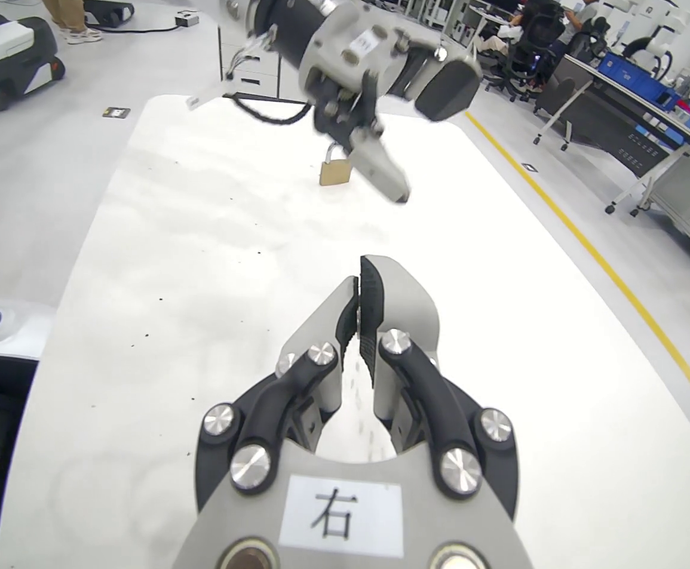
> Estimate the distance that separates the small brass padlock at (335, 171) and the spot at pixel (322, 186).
Roughly 2.7 cm.
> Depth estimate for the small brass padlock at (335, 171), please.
38.0 cm or so.
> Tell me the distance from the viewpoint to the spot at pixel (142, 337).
It's about 22.8 cm away.
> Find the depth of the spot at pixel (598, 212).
It's about 203.5 cm away.
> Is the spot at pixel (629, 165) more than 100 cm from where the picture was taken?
yes
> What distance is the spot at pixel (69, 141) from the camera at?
142.1 cm from the camera.
